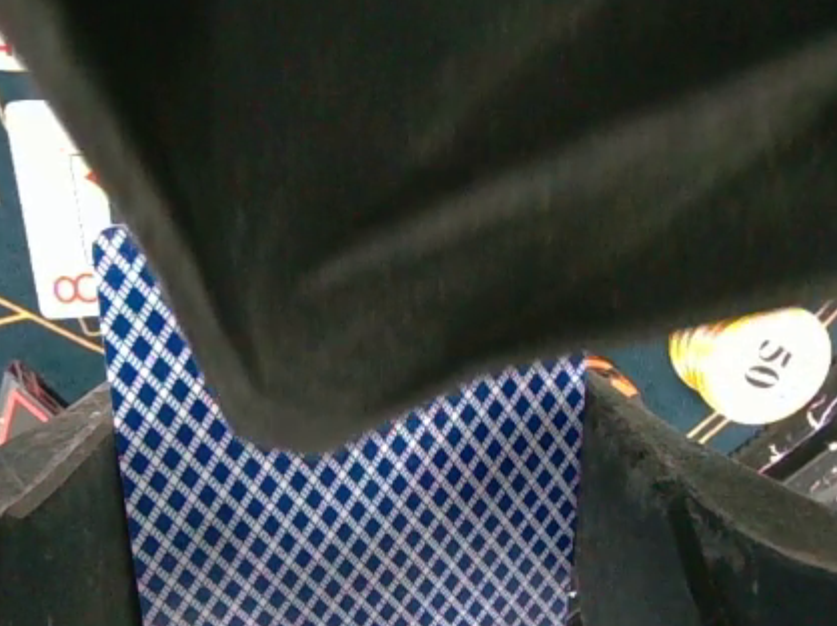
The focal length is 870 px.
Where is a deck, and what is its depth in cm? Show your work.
Position in the image: (359, 581)
Opposite edges: (123, 483), (577, 483)
Span in pixels = 577 - 123 = 454 px
Actual span ≈ 6.2 cm
Distance = focal length · actual span / span in pixels = 870 · 6.2 / 454 = 11.9 cm
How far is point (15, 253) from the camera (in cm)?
24.4
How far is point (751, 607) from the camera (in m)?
0.067
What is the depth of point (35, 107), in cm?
23.0
